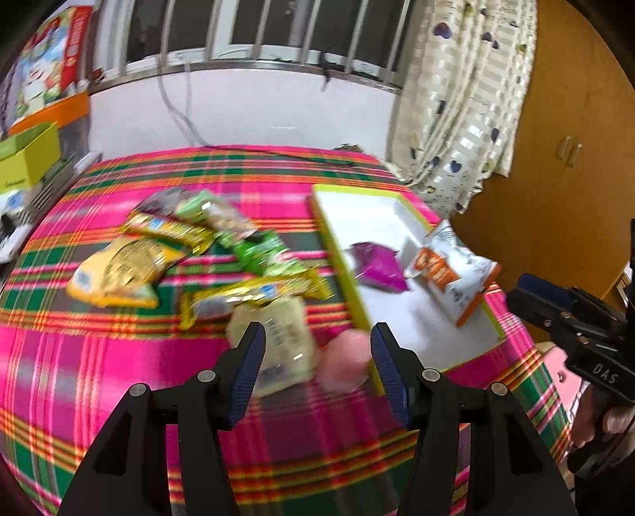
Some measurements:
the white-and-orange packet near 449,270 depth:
227 mm
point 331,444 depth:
140 mm
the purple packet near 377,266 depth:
231 mm
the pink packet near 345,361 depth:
156 mm
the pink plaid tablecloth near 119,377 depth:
133 mm
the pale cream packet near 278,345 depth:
170 mm
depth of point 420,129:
649 mm
